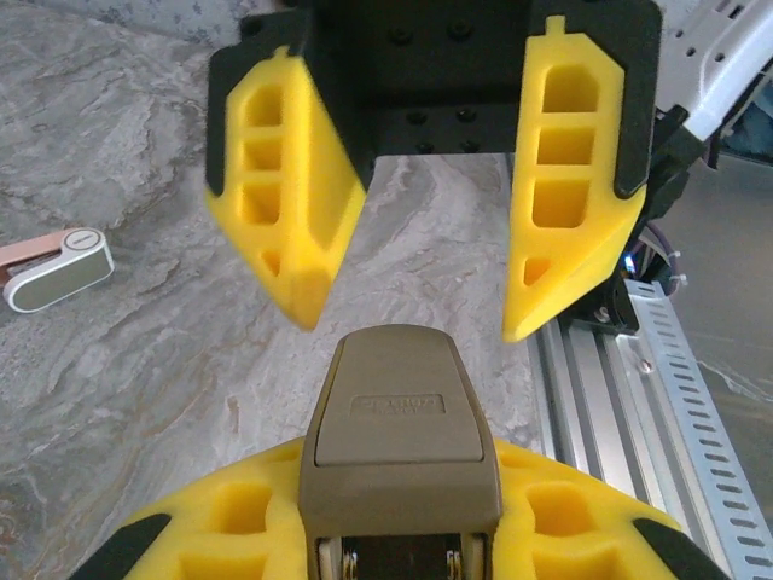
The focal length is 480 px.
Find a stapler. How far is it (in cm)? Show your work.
Pixel: (65, 260)
Opposite edges: (45, 234), (63, 297)
Span in the image = sqrt((63 - 45)^2 + (297 - 234)^2) = 66 px
True span: about 4.3 cm
Depth = focal length * true span / span in the image = 480 * 4.3 / 66 = 31.3 cm
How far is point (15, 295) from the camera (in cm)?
28.0
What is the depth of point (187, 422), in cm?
27.2
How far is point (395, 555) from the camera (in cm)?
6.5
